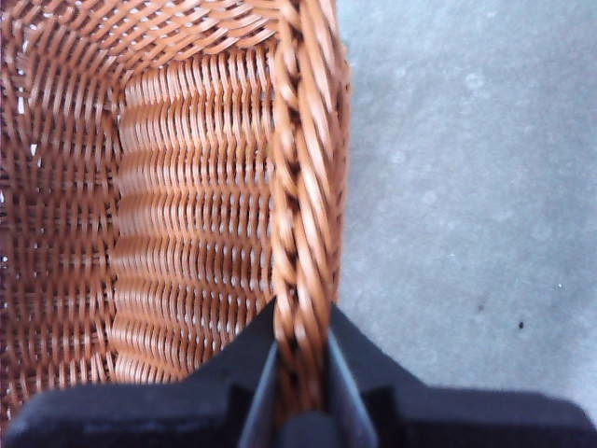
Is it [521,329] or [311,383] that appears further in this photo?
[521,329]

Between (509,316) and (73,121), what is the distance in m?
0.281

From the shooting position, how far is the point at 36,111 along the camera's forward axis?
22.5cm

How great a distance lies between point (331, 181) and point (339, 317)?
3.6cm

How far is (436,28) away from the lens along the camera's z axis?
0.339m

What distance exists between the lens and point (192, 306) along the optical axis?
0.208 meters

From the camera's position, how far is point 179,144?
0.219 meters

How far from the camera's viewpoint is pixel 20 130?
0.222 metres

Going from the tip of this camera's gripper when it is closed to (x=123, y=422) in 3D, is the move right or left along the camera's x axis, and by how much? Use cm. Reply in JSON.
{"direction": "left", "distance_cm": 2.3}

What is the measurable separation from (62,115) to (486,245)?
0.267 meters

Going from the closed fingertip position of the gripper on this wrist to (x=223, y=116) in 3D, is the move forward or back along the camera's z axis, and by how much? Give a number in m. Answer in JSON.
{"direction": "forward", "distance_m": 0.070}

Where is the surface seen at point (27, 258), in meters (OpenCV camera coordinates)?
(-0.149, 0.019, 0.226)

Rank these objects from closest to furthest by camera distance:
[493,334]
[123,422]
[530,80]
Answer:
[123,422] → [493,334] → [530,80]

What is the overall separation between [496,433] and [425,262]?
245 millimetres

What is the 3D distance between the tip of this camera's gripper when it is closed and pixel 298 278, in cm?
3.6

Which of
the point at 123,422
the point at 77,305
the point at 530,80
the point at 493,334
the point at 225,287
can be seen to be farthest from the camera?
the point at 530,80

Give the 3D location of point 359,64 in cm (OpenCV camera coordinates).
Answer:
(4.6, -13.6, 36.4)

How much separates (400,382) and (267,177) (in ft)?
0.407

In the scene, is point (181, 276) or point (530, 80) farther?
point (530, 80)

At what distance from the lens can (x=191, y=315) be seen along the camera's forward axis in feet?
0.682

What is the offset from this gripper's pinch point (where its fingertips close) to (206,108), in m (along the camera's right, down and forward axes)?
(-0.049, -0.083, 0.077)

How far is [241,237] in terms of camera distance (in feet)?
0.634

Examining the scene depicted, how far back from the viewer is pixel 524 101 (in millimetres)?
289

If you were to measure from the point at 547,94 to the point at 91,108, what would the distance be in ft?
0.946

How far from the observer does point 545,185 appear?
0.270m

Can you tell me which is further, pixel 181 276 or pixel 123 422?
pixel 181 276

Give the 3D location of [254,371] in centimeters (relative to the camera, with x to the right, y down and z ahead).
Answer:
(-1.0, 2.9, 8.3)
